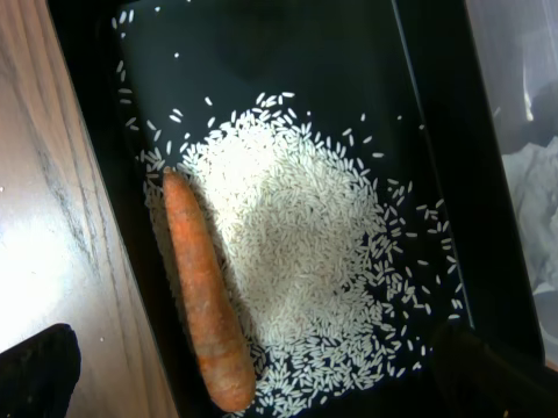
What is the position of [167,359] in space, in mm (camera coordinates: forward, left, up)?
(189, 57, -77)

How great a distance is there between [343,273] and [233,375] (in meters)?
0.083

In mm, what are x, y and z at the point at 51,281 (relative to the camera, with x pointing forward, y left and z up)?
(191, 121, -39)

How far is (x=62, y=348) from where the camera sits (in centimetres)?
8.7

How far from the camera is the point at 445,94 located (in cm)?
20.7

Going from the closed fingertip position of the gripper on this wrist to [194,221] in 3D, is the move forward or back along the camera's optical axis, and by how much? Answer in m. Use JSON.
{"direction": "forward", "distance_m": 0.093}

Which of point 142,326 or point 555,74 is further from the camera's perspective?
point 555,74

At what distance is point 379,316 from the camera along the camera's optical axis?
0.228 meters

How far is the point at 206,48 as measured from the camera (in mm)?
201

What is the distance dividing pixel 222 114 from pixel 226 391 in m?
0.144

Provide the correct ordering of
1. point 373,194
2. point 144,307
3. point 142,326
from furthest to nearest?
point 373,194
point 142,326
point 144,307

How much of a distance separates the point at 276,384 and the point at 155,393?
69mm

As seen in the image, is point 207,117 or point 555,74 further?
point 555,74

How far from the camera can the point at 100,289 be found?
19.7 centimetres

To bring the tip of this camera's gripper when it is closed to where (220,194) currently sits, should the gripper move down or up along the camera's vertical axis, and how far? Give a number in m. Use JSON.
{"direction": "up", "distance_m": 0.042}

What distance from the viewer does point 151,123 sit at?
0.198 meters

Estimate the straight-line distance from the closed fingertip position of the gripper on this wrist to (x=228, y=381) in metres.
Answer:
0.104

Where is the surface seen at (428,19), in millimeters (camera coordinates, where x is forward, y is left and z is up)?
(202, -78, 100)

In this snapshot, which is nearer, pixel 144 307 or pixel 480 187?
pixel 144 307

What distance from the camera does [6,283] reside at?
187mm

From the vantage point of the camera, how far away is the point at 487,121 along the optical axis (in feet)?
0.618

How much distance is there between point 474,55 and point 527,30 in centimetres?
8.6

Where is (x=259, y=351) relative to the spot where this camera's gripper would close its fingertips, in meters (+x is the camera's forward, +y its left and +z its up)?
(0.120, 0.004, -0.047)

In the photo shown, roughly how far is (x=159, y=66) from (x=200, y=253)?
102mm

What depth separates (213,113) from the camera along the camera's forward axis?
0.204 meters

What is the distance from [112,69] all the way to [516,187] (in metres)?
0.239

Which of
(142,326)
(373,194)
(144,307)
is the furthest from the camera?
(373,194)
